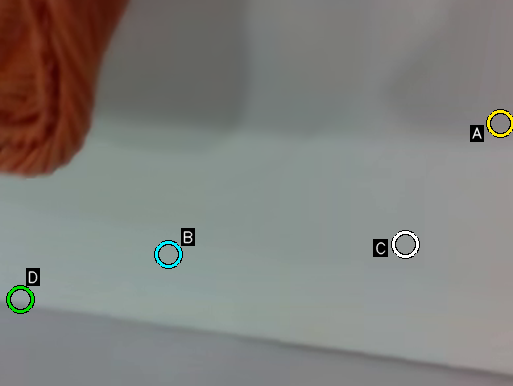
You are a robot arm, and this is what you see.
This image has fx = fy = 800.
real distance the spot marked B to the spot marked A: 6.0 inches.
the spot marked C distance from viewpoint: 12.1 inches.
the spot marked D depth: 15.9 inches.
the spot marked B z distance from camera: 13.9 inches.
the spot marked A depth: 10.6 inches.
